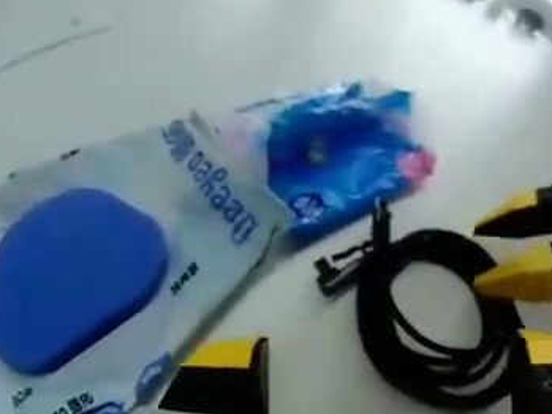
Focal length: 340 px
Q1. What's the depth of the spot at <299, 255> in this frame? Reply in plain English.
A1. From the lens, the spot at <299, 255> is about 17.7 centimetres away.

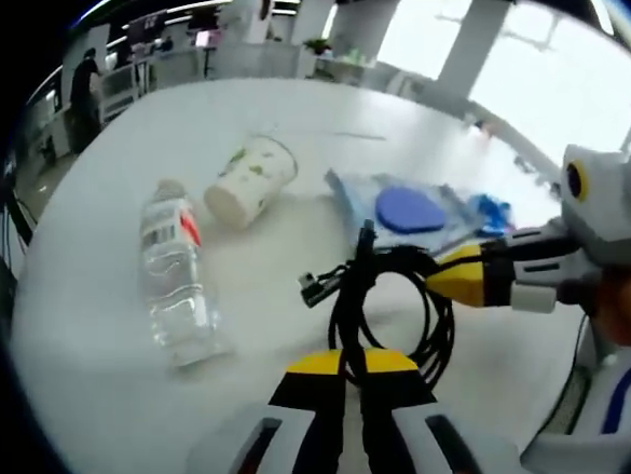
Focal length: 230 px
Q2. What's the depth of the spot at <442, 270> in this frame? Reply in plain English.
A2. From the lens, the spot at <442, 270> is about 15.0 centimetres away.

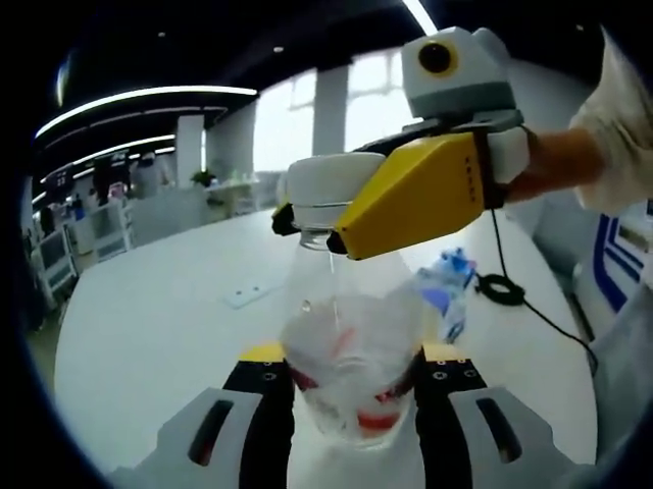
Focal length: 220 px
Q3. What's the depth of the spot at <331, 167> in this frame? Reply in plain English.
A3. From the lens, the spot at <331, 167> is about 5.7 centimetres away.

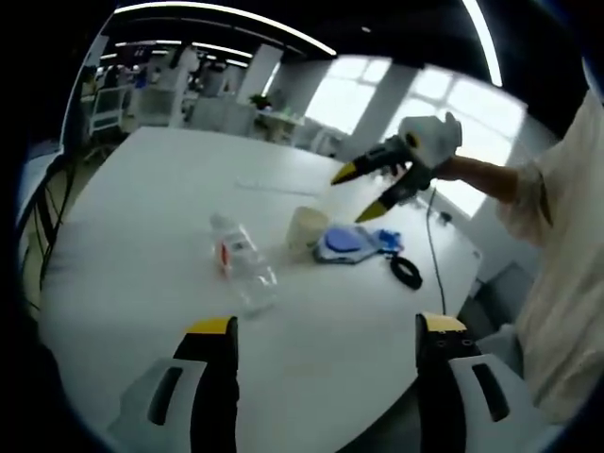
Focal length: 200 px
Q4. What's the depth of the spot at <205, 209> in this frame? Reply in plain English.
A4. From the lens, the spot at <205, 209> is about 36.3 centimetres away.

